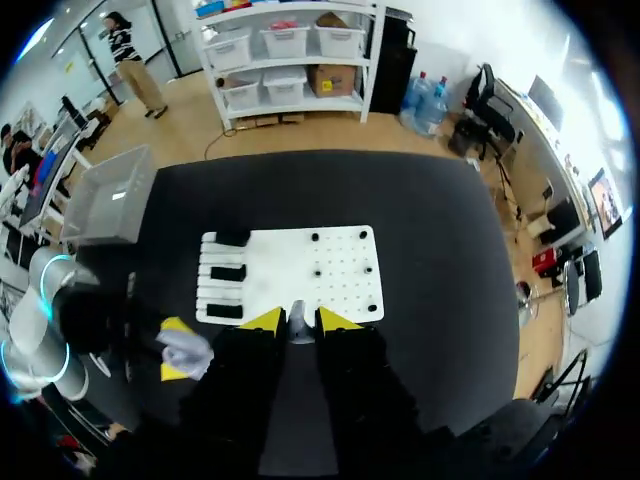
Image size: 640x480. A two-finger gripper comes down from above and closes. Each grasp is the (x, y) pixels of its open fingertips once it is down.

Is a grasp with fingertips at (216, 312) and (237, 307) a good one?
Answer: No

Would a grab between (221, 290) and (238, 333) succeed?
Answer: Yes

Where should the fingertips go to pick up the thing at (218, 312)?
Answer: [[227, 299], [227, 325]]

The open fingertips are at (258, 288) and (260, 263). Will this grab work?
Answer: No

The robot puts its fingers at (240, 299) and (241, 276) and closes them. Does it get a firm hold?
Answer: No

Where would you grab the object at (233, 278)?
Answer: [[232, 263], [232, 288]]

